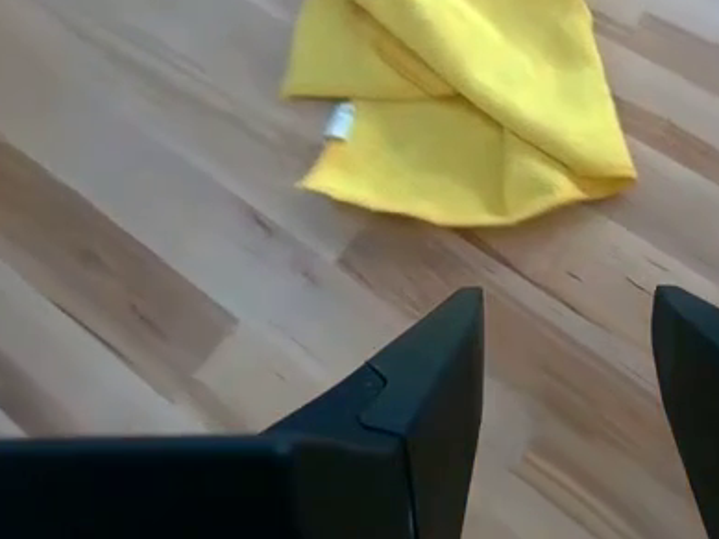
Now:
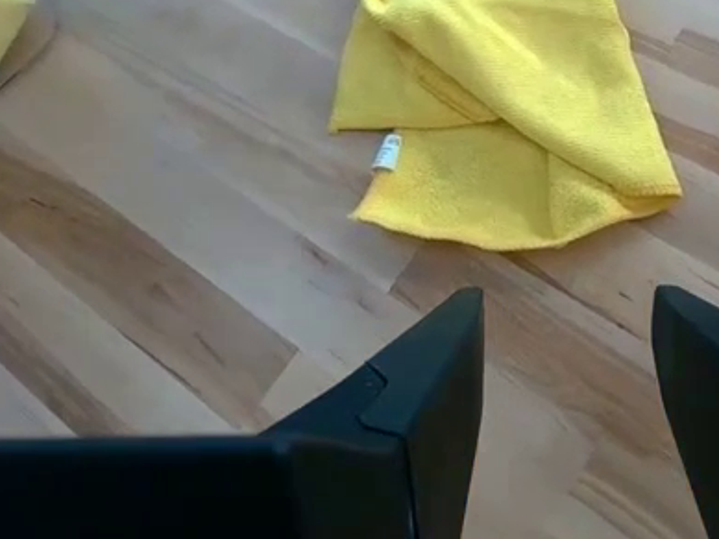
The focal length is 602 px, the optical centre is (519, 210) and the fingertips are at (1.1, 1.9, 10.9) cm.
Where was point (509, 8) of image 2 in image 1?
out of view
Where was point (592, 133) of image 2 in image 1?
[550, 113]
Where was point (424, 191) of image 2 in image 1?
[376, 163]
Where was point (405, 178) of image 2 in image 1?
[357, 149]
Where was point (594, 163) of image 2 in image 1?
[551, 143]
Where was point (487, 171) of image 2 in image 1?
[442, 146]
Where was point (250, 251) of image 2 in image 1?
[191, 218]
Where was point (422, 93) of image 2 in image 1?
[378, 63]
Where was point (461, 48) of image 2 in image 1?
[420, 19]
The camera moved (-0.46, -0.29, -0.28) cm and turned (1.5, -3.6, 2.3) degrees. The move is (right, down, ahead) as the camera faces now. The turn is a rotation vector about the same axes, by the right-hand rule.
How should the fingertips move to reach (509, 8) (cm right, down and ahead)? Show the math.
In image 1: out of view, so can't triangulate
Estimated depth ~ 30.6 cm
Right of the camera = (x - centre x) * depth / focal length = (509 - 519) * 30.6 / 602 = -0.5 cm
Down from the camera = (y - centre y) * depth / focal length = (8 - 210) * 30.6 / 602 = -10.3 cm
Offset = (right, down, depth) - fingertips = (-0.5, -10.3, 30.6) - (1.1, 1.9, 10.9) = (-1.6, -12.2, 19.7) cm
If I closed now, would that point be between the fingertips? no
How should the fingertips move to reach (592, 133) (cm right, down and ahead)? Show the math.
In image 1: (550, 113)
Lens distortion: small
With the camera's turn undone = (550, 113) rotated by (-1.5, 3.6, -2.3) degrees = (584, 127)
Shift in x = 584 - 592 = -8 px, too small to triangulate
Estimated depth ~ 28.3 cm
Right of the camera = (x - centre x) * depth / focal length = (592 - 519) * 28.3 / 602 = 3.4 cm
Down from the camera = (y - centre y) * depth / focal length = (133 - 210) * 28.3 / 602 = -3.6 cm
Offset = (right, down, depth) - fingertips = (3.4, -3.6, 28.3) - (1.1, 1.9, 10.9) = (2.3, -5.5, 17.4) cm
If I closed now, would that point be between the fingertips? no
